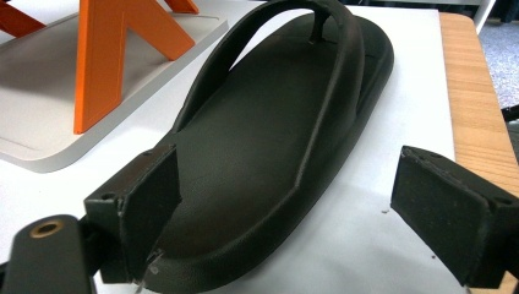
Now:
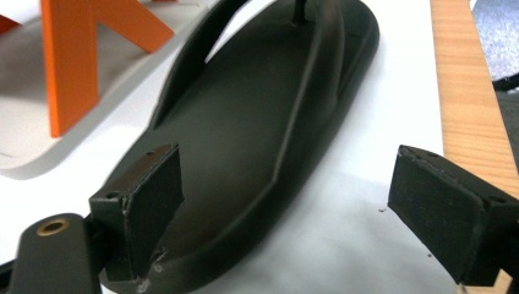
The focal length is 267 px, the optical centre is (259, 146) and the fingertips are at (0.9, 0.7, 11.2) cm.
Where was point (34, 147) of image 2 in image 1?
[56, 142]
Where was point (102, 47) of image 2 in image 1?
[128, 52]
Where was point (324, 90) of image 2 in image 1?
[346, 104]
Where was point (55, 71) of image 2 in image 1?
[85, 72]
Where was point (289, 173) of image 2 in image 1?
[311, 180]
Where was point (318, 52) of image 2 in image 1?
[342, 68]
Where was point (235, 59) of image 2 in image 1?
[255, 71]
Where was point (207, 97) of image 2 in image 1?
[229, 104]
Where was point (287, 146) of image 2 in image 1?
[309, 154]
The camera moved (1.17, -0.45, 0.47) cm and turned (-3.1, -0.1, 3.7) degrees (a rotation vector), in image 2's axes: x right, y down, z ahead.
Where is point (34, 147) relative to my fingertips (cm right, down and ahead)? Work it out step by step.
Same point in image 1: (56, 142)
Lens distortion: small
With the camera's turn undone = (56, 142) rotated by (3.1, 0.1, -3.7) degrees = (56, 141)
Parallax in x = 56 - 34 = 22 px
Pixels from centre = 56 - 259 = -203 px
Depth = (focal length * move right - pixels from centre * move ahead) / parallax = (267 * 1.17 - (-203) * 0.47) / 22 = (312.39 - (-95.41)) / 22 = 407.8 / 22 = 18.5 cm
Right of the camera = (x - centre x) * depth / focal length = (34 - 259) * 18.5 / 267 = -15.6 cm
Down from the camera = (y - centre y) * depth / focal length = (147 - 146) * 18.5 / 267 = 0.1 cm
Offset = (right, down, depth) - fingertips = (-15.6, 0.1, 18.5) - (0.9, 0.7, 11.2) = (-16.5, -0.6, 7.3) cm
Would closing now pinch that exact spot? no
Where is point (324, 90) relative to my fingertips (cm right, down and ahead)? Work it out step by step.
Same point in image 1: (346, 104)
Lens distortion: small
With the camera's turn undone = (346, 104) rotated by (3.1, 0.1, -3.7) degrees = (344, 83)
Parallax in x = 344 - 324 = 20 px
Pixels from centre = 344 - 259 = 85 px
Depth = (focal length * move right - pixels from centre * move ahead) / parallax = (267 * 1.17 - 85 * 0.47) / 20 = (312.39 - 39.95) / 20 = 272.44 / 20 = 13.6 cm
Right of the camera = (x - centre x) * depth / focal length = (324 - 259) * 13.6 / 267 = 3.3 cm
Down from the camera = (y - centre y) * depth / focal length = (90 - 146) * 13.6 / 267 = -2.9 cm
Offset = (right, down, depth) - fingertips = (3.3, -2.9, 13.6) - (0.9, 0.7, 11.2) = (2.4, -3.6, 2.4) cm
Would closing now pinch that exact spot? no
